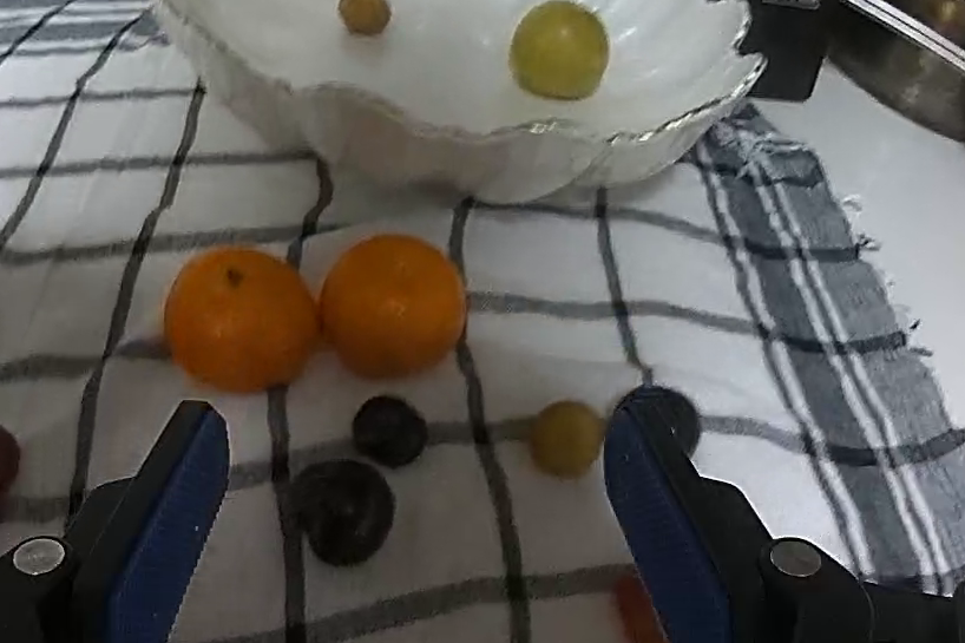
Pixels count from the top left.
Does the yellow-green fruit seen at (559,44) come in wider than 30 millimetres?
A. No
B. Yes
B. Yes
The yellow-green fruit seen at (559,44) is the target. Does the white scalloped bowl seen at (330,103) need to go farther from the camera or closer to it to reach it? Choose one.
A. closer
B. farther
B. farther
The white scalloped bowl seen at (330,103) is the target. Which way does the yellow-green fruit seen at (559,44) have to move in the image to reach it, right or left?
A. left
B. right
A. left
